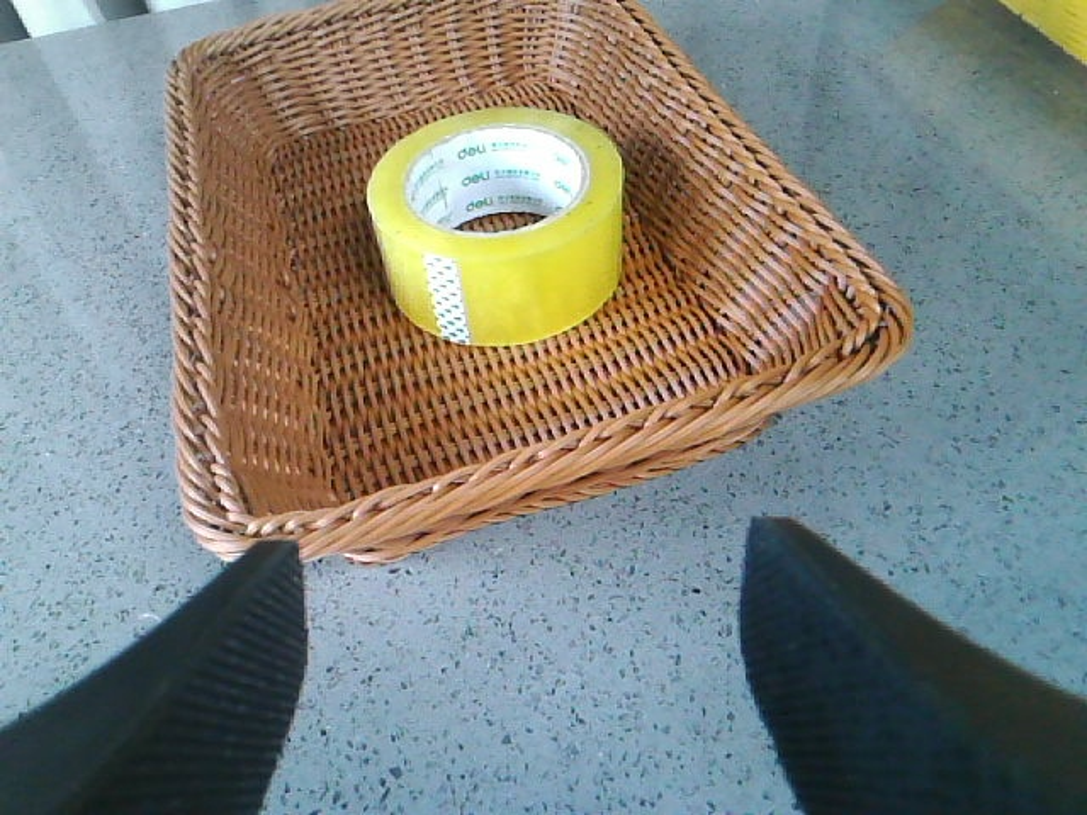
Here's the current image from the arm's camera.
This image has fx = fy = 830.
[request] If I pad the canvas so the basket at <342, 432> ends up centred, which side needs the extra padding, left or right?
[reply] left
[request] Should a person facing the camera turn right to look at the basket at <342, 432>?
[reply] yes
